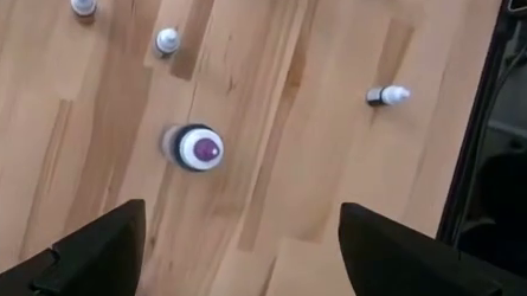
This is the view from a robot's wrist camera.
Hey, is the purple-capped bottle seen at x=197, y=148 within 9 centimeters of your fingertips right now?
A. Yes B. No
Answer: B
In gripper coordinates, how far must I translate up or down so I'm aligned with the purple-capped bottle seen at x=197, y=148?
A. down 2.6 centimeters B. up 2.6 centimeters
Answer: A
